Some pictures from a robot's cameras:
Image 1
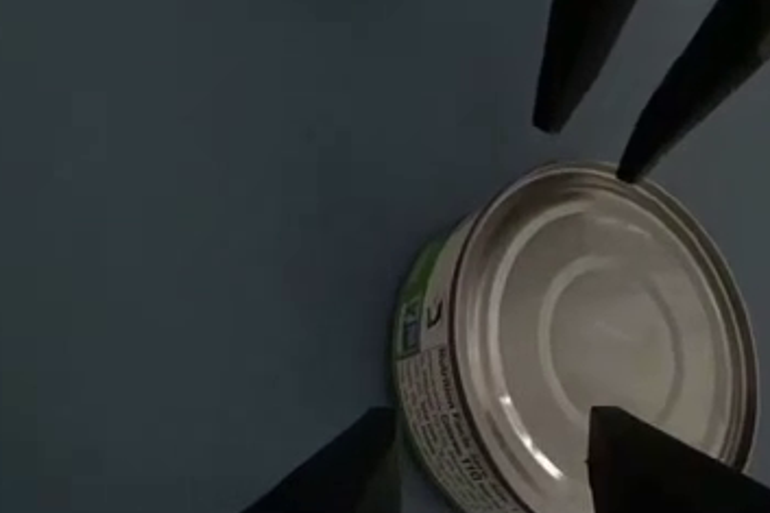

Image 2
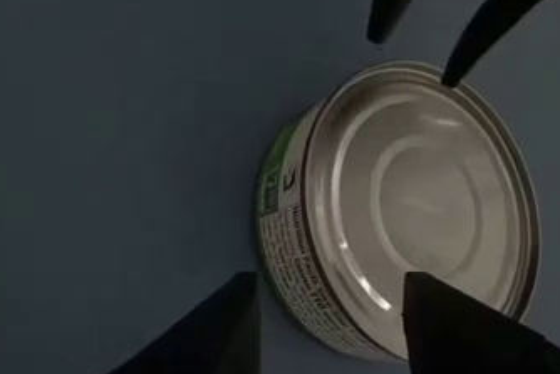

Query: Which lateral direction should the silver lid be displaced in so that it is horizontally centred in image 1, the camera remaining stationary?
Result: left
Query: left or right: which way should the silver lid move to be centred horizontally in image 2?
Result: left
